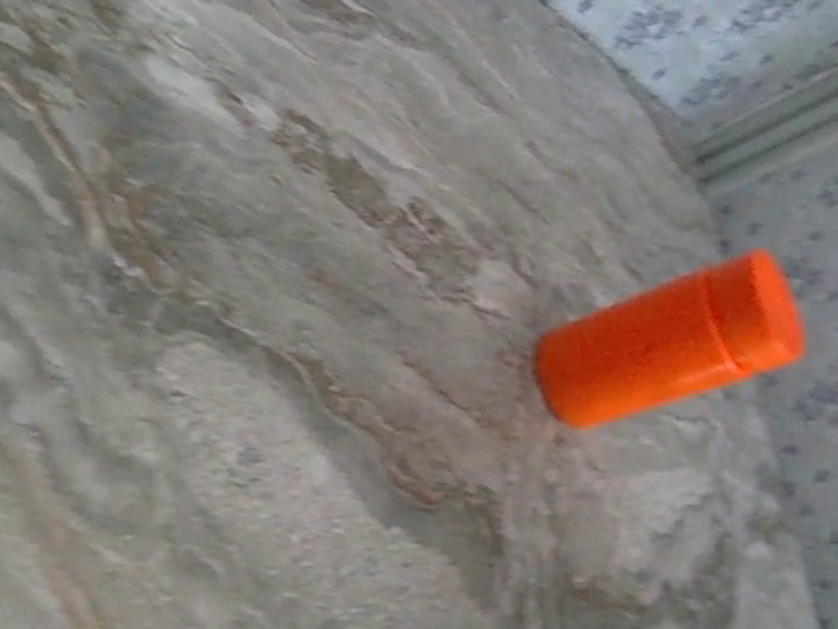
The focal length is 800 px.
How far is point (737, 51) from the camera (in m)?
0.62
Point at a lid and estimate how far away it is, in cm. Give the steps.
Pixel: (755, 311)
Edge pixels: (731, 259), (778, 365)
Span in the image = sqrt((778 - 731)^2 + (365 - 259)^2) = 116 px
Actual span: about 4.9 cm
Distance = focal length * actual span / span in the image = 800 * 4.9 / 116 = 33.8 cm
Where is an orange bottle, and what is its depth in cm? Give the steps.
Pixel: (719, 325)
Edge pixels: (539, 385), (793, 300)
Span in the image = sqrt((793 - 539)^2 + (385 - 300)^2) = 268 px
Actual span: about 11.7 cm
Distance = focal length * actual span / span in the image = 800 * 11.7 / 268 = 34.9 cm
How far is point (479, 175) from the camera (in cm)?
40.4
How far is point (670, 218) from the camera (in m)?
0.60
